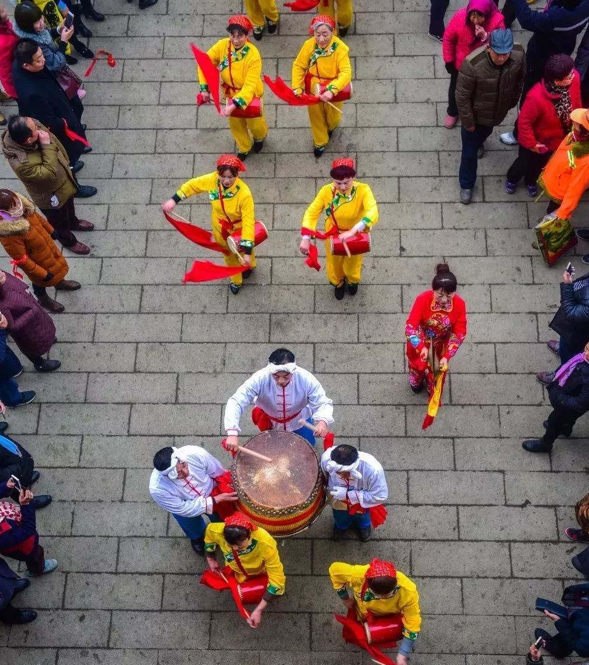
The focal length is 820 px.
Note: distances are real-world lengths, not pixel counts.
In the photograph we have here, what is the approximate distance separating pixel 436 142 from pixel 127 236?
369 cm

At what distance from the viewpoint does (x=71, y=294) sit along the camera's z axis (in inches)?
344

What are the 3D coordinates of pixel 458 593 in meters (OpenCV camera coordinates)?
(1.40, 2.22, 6.93)

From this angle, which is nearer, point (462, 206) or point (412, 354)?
point (412, 354)

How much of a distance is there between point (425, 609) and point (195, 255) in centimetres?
433

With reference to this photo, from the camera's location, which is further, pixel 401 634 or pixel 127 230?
pixel 127 230

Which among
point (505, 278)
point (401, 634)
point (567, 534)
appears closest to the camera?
point (401, 634)

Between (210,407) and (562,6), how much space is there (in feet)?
17.9

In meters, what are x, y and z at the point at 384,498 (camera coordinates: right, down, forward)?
(0.71, 1.31, 6.41)

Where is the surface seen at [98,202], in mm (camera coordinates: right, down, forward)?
(-2229, -1478, 9314)

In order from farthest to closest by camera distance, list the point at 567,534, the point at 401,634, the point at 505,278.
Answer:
the point at 505,278, the point at 567,534, the point at 401,634

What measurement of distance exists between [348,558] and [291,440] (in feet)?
4.71

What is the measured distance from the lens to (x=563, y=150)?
310 inches

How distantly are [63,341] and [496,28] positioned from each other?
5.38m

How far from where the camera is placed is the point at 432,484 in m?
7.44

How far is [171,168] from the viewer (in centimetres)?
949

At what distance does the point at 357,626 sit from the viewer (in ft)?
20.2

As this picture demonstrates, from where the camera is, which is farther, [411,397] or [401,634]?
[411,397]

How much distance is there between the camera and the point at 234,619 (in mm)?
6974

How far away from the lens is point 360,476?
611 cm

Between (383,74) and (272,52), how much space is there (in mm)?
1441

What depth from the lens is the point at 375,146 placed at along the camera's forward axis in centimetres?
946

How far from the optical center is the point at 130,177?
947 centimetres
